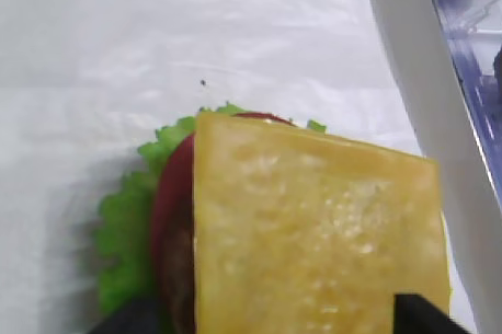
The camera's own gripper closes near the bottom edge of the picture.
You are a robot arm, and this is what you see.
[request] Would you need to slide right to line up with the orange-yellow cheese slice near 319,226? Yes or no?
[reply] yes
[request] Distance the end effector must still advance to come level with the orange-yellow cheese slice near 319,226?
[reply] 0.041 meters from the fingertips.
